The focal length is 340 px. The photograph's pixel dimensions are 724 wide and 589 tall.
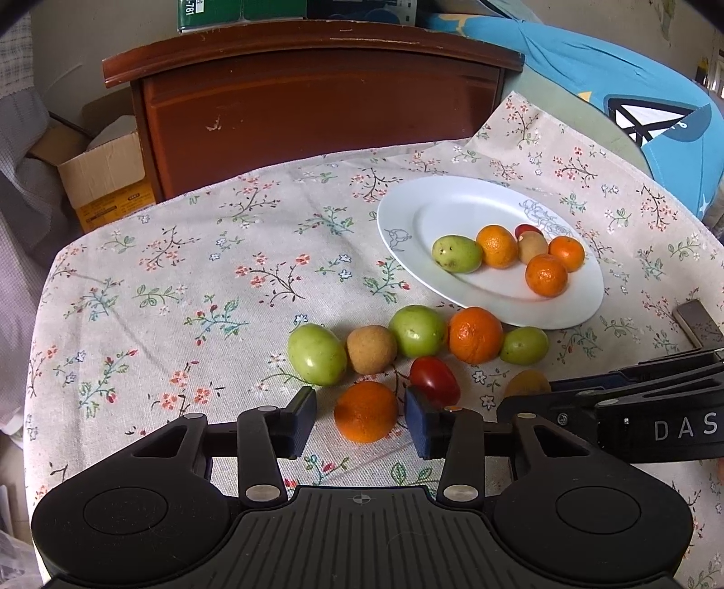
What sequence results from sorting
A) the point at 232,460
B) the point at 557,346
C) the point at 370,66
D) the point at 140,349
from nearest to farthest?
the point at 232,460, the point at 140,349, the point at 557,346, the point at 370,66

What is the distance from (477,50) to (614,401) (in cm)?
41.1

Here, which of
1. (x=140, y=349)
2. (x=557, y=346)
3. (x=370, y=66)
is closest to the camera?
(x=140, y=349)

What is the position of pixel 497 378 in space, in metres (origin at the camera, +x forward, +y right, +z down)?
(0.184, 0.079, 0.039)

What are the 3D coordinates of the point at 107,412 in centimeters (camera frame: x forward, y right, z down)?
(14.8, -14.7, 5.8)

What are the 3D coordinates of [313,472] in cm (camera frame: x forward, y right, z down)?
(14.4, -2.3, 7.4)

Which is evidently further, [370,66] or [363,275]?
[370,66]

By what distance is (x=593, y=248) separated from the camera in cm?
29.8

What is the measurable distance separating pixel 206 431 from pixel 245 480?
0.102ft

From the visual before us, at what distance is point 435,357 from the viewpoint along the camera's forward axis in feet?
0.621

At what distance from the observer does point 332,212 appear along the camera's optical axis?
11.43 inches

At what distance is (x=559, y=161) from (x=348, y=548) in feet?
1.494

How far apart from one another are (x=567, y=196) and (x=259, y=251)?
37.2 cm

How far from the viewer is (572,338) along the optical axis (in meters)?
0.207

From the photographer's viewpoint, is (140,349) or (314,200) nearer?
(140,349)

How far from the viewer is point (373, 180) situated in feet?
1.062

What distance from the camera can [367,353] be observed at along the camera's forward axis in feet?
0.556

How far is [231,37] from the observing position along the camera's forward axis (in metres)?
0.199

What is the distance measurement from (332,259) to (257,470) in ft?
0.620

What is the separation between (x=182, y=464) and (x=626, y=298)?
13.38 inches

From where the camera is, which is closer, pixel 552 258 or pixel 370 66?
pixel 552 258

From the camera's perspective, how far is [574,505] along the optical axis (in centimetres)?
4.9

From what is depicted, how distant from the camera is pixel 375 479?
0.143 meters
